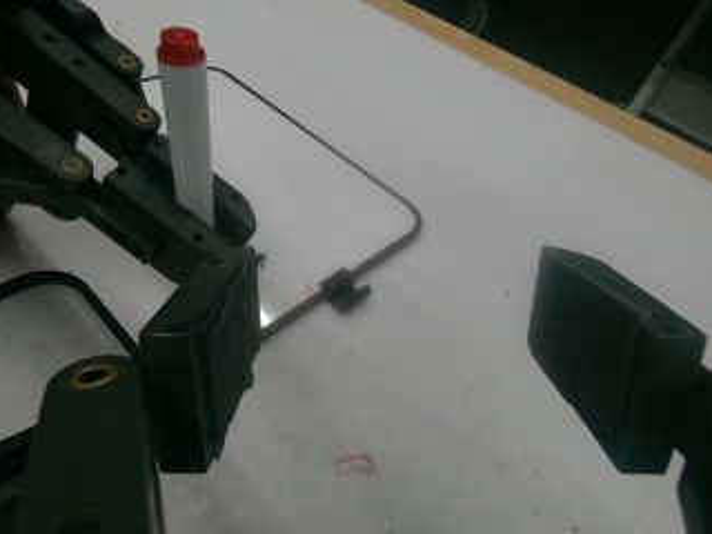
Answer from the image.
Q1. Checking: how far is the whiteboard near [312, 188] from my camera right now?
A1. 26.8cm

Q2. Can you tell me whether the marker near [188, 134] or pixel [437, 448] is closer to the camera?
A2. the marker near [188, 134]

Q3. please estimate depth for pixel [343, 314]
A3. 21.5cm

Q4. the depth at pixel [301, 72]?
A4. 36.0cm

Q5. As seen in the photo, which lies farther from the camera: pixel [72, 170] or pixel [495, 185]?
A5. pixel [495, 185]

Q6. checking depth order, pixel [499, 152] or pixel [114, 268] nearer the camera?
A6. pixel [114, 268]

Q7. Distance, the marker near [188, 134] to the whiteboard near [312, 188]?
A7. 14.9cm

